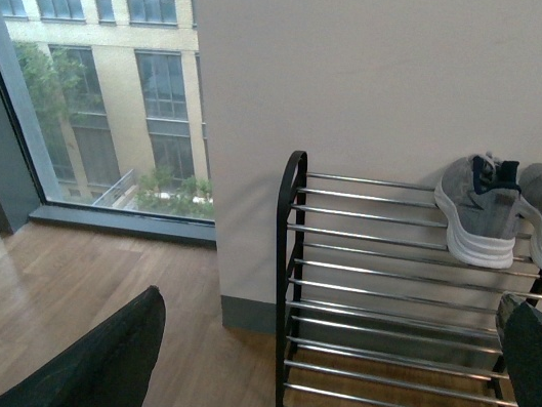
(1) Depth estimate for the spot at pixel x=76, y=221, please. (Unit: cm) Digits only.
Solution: 153.6
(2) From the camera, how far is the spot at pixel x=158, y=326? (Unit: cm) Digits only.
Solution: 9.6
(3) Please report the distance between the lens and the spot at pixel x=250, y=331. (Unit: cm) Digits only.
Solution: 104.8
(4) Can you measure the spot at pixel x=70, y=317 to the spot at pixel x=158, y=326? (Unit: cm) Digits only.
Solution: 121.9
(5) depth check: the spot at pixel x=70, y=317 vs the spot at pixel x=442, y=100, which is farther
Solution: spot at pixel x=70, y=317
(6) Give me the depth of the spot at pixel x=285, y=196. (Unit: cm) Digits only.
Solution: 58.5
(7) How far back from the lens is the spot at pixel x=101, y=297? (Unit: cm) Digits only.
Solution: 121.2
